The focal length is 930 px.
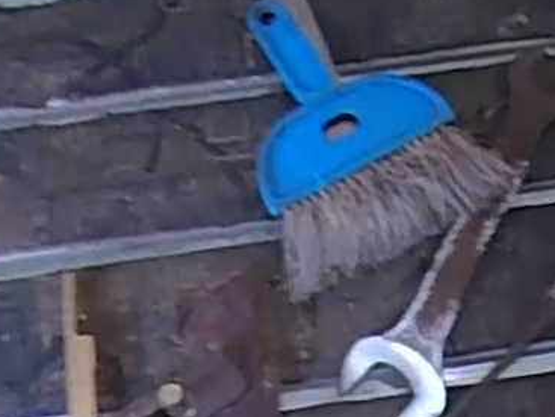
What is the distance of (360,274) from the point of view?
53.0 centimetres

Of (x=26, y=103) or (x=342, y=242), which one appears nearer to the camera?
(x=342, y=242)

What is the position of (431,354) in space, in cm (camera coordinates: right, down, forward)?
(8.5, 8.1, 51.2)

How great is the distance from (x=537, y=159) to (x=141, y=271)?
0.797 feet

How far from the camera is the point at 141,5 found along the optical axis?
0.618 m

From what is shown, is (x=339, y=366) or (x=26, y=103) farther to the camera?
(x=26, y=103)

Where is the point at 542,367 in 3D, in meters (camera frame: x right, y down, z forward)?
(0.148, 0.089, 0.515)

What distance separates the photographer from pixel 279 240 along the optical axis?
547 mm

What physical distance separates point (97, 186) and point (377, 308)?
0.182 metres

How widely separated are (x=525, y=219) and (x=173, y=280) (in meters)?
0.211

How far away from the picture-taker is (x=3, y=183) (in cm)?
56.7

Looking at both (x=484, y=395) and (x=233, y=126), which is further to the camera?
(x=233, y=126)

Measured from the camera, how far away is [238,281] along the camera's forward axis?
53.3cm

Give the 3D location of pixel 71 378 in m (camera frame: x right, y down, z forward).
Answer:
(-0.113, 0.094, 0.518)

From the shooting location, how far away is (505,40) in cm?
60.1

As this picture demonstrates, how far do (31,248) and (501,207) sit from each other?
275mm

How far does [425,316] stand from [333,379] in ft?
0.204

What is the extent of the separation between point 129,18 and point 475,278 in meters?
0.278

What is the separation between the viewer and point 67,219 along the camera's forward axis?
557 mm

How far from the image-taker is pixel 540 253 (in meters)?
0.537

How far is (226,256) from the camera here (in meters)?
0.547
